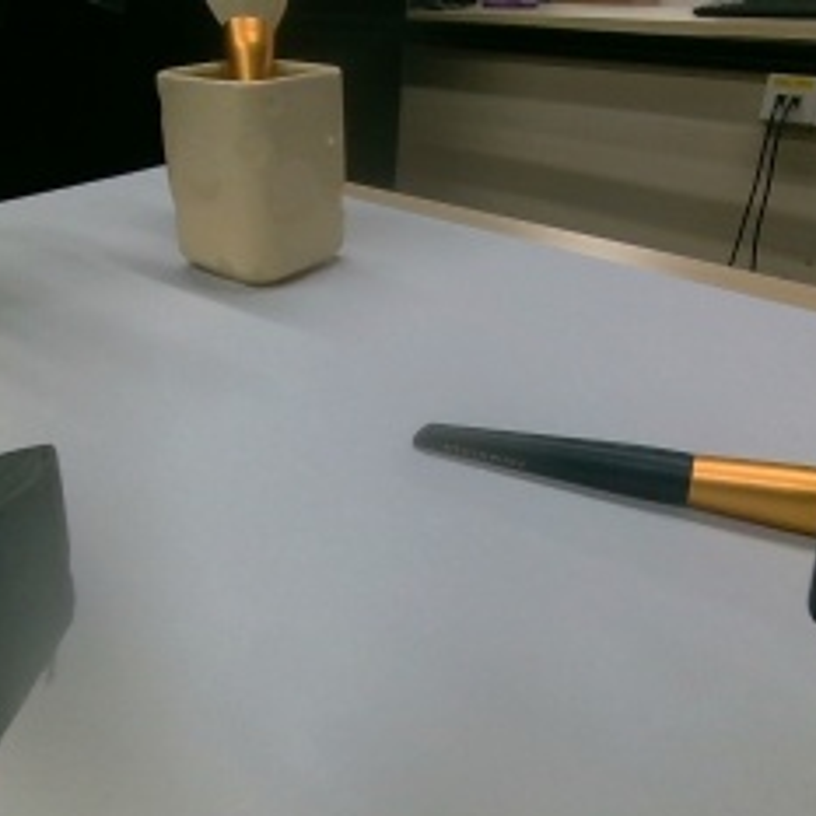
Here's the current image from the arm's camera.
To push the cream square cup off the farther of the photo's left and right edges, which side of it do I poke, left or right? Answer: left
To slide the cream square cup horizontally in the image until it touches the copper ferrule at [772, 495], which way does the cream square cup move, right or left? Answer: right
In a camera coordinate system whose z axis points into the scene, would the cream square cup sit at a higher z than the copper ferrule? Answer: yes
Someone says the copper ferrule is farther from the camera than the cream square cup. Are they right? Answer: no
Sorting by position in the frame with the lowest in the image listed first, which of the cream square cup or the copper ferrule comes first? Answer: the copper ferrule
